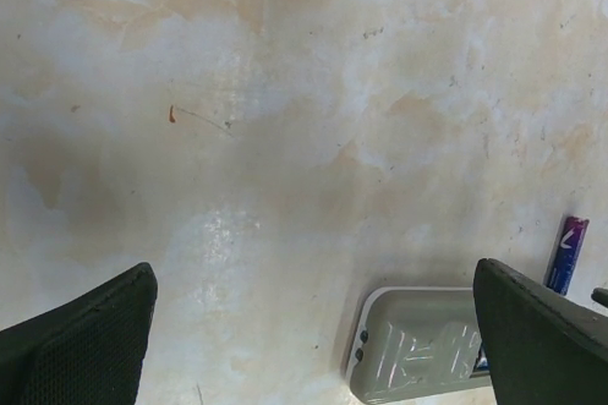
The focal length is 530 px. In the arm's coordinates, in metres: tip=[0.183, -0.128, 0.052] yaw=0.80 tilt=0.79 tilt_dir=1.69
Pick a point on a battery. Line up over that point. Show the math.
Battery: pixel (574, 228)
Going straight down, the gripper lands at: (253, 231)
Gap right in the image ≈ 0.181 m
Gap up in the image ≈ -0.029 m
Image right, in the arm's axes = (cos(yaw), sin(yaw)) = (cos(0.80), sin(0.80)) = (0.697, 0.717)
Image up, in the arm's axes = (-sin(yaw), cos(yaw)) = (-0.717, 0.697)
Move = gap right × image right + gap up × image up = 0.181 × (0.697, 0.717) + (-0.029) × (-0.717, 0.697) = (0.147, 0.110) m
New position = tip + move = (0.183, -0.128) + (0.147, 0.110) = (0.330, -0.018) m
Length of the move = √(0.147² + 0.110²) = 0.184 m
Lined up before moving (within 0.02 m)? 0.184 ≥ 0.02, so no
